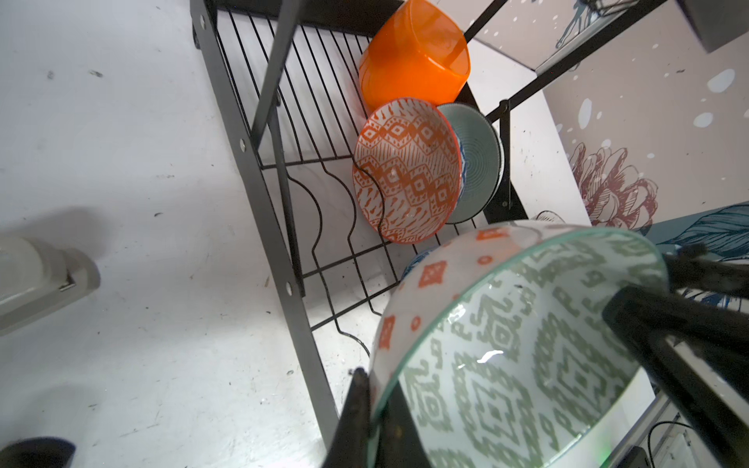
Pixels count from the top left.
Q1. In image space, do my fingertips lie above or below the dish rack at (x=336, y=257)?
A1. The fingertips appear below the dish rack at (x=336, y=257) in the picture.

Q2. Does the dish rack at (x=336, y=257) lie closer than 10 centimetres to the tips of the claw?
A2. No

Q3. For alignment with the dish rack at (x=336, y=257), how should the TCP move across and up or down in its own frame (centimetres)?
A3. The alignment correction needed for the dish rack at (x=336, y=257) in the gripper's own frame is 3.2 centimetres left and 4.8 centimetres down.

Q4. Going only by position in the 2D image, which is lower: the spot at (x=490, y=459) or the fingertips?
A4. In the 2D image, the spot at (x=490, y=459) appears lower than the fingertips.

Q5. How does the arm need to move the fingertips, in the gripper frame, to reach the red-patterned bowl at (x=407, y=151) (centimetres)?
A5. Roughly 3.8 centimetres right, 3.2 centimetres up and 21.2 centimetres forward.

